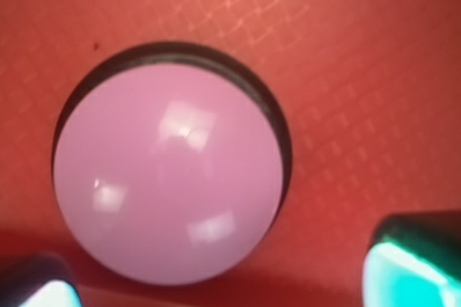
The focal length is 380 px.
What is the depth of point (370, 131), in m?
0.15
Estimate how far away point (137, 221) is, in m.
0.12
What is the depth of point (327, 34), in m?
0.15
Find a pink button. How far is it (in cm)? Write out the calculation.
Position in the image: (167, 181)
Opposite edges: (172, 42), (172, 285)
Size in the image = 285 − 42 = 243 px
True size ≈ 8.1 cm
Distance from the camera = focal length × true size ÷ size in the image = 380 × 8.1 ÷ 243 = 12.7 cm
